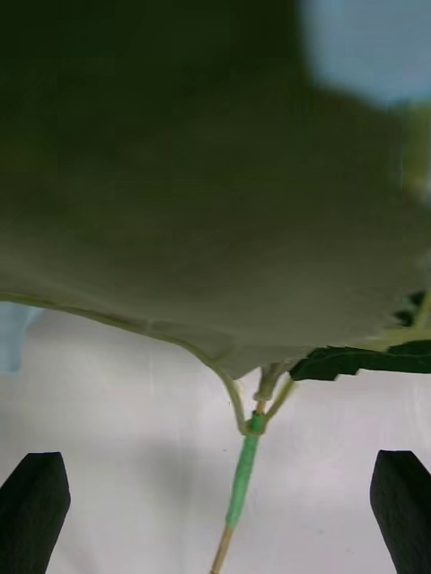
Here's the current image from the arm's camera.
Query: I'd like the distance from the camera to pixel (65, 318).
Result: 14.2 centimeters
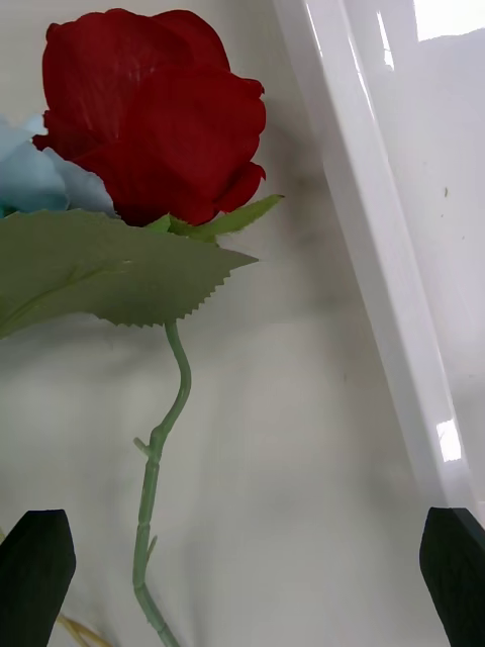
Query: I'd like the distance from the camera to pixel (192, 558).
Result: 20.1 centimeters
